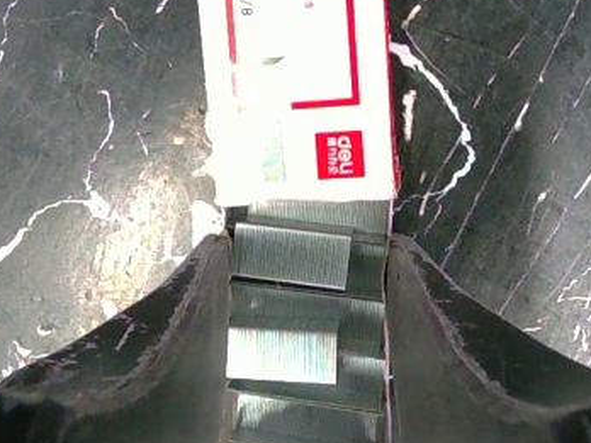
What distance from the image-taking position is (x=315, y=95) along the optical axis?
0.14 metres

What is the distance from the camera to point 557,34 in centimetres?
13.9

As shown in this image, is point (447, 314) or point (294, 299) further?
point (294, 299)

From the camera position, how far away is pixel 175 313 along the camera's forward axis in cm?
10.1

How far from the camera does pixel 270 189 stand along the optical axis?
5.59 inches

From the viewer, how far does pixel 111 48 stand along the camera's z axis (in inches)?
6.19

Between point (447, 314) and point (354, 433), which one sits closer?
point (447, 314)

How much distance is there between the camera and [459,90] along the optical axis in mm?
145

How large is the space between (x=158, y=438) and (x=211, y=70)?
0.09 m

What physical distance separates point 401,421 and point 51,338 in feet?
0.32

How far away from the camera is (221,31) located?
138 millimetres

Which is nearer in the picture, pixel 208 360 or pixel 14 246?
pixel 208 360

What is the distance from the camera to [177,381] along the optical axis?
8.5 cm

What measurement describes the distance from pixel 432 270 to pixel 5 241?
0.359 ft

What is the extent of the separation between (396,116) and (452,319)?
64mm

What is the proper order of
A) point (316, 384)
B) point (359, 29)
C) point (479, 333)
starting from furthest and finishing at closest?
1. point (316, 384)
2. point (359, 29)
3. point (479, 333)

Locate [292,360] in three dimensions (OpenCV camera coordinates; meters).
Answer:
(0.000, 0.031, 0.152)

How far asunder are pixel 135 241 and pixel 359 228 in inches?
2.22

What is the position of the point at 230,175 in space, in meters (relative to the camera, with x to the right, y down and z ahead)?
(-0.014, -0.010, 0.143)

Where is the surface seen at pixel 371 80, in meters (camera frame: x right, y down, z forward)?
(0.016, -0.029, 0.134)

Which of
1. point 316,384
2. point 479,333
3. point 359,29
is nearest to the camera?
point 479,333

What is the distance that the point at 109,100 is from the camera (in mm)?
159
